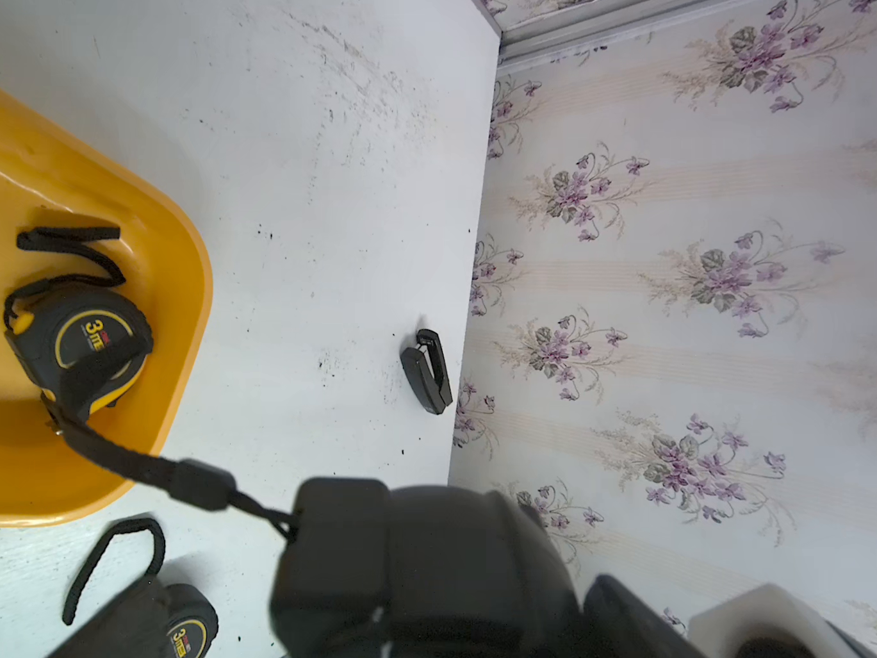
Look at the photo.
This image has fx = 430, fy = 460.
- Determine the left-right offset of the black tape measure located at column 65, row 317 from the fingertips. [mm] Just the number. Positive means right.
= -162
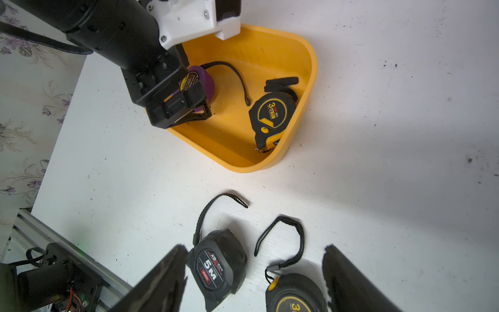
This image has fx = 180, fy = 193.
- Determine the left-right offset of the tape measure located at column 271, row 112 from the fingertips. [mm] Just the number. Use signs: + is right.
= 24
